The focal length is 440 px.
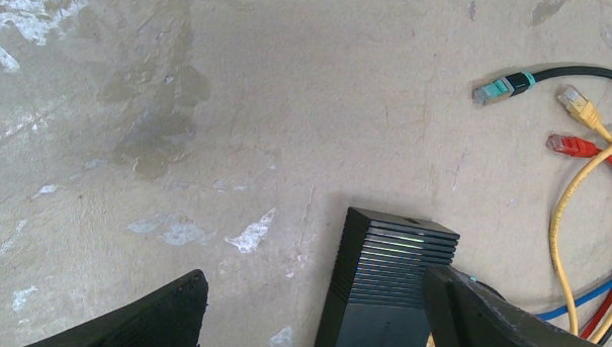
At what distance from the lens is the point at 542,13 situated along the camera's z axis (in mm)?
289

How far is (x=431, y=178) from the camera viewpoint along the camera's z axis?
0.278m

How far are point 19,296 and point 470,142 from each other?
10.45 inches

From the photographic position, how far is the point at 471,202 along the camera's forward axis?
0.964 ft

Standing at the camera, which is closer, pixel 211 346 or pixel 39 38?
pixel 39 38

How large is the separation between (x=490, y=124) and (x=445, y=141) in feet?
0.128

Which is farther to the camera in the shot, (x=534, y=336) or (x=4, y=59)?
(x=4, y=59)

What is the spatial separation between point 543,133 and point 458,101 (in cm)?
8.5

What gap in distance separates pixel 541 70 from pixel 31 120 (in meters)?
0.304

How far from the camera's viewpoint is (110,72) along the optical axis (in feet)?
0.673

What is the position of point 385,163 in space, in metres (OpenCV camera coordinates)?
(0.049, -0.006, 0.263)

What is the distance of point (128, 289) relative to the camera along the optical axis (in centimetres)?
22.2

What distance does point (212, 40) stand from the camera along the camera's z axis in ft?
0.716

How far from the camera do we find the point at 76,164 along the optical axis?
8.10 inches

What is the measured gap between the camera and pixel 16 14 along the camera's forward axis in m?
0.190

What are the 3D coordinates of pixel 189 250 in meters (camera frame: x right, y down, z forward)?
(-0.060, 0.040, 0.230)

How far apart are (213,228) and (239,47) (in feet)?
0.305

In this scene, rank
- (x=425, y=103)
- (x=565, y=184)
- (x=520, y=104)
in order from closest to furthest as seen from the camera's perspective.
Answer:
(x=425, y=103), (x=520, y=104), (x=565, y=184)

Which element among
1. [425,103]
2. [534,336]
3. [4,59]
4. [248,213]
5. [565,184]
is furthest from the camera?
[565,184]

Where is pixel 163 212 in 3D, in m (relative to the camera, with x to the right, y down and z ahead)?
(-0.070, 0.020, 0.222)

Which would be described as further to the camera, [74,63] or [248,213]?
[248,213]

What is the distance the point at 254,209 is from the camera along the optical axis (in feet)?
0.783

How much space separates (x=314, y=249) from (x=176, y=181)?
0.284 ft
